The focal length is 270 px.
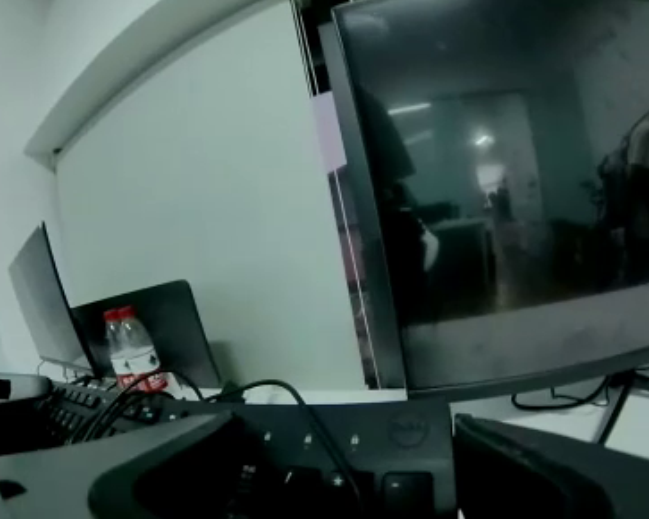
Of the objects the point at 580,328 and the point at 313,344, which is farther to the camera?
the point at 313,344

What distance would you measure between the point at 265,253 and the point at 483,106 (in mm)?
565

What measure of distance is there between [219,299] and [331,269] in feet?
1.10

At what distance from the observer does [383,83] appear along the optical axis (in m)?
0.19

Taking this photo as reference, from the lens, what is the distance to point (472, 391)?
0.20 metres

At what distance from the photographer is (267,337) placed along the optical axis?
2.262 ft

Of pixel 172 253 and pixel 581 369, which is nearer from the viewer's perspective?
pixel 581 369

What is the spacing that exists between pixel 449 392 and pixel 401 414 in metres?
0.16

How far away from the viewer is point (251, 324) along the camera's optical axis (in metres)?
0.70

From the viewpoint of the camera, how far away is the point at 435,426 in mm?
85

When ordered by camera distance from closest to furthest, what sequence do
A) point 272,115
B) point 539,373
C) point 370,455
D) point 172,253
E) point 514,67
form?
1. point 370,455
2. point 514,67
3. point 539,373
4. point 272,115
5. point 172,253

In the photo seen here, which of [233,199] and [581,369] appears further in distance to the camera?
[233,199]

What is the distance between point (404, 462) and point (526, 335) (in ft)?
0.58

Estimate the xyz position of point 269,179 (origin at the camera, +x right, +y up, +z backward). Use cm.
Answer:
(-13.3, 19.1, -63.6)

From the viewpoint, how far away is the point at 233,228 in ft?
2.23

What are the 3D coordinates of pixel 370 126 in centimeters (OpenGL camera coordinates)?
(3.5, 10.4, -19.8)

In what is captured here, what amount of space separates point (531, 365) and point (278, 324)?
1.901ft

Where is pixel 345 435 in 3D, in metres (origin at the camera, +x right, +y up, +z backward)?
(0.007, -0.067, -0.090)

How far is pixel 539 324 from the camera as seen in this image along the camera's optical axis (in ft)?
0.59

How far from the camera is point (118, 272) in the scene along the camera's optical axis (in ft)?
2.79

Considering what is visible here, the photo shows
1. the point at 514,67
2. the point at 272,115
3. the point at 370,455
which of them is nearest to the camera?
the point at 370,455

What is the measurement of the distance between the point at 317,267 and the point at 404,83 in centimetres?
47.5

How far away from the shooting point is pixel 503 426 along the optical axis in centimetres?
7.4
